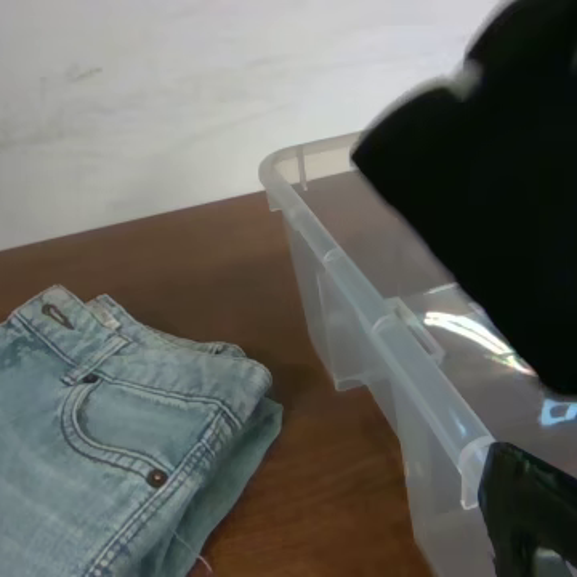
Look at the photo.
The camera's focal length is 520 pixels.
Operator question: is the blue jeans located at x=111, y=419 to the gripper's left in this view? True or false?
true
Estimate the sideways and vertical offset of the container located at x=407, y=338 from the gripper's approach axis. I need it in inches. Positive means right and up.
[+2.5, -1.0]
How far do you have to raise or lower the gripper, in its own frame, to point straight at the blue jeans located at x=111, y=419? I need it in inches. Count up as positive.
-5.0
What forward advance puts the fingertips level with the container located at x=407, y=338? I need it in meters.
0.089
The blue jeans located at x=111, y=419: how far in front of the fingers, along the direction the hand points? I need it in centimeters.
16.6
